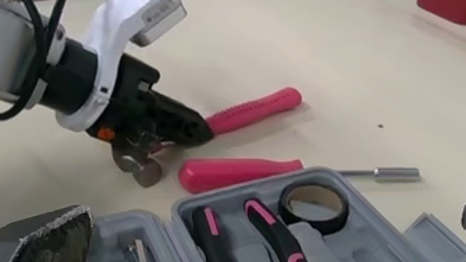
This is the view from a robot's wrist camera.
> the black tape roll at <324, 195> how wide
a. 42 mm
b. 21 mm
a. 42 mm
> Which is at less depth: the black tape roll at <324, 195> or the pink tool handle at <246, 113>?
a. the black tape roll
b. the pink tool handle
a. the black tape roll
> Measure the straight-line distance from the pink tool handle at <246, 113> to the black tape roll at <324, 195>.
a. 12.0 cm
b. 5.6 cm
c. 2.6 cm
a. 12.0 cm
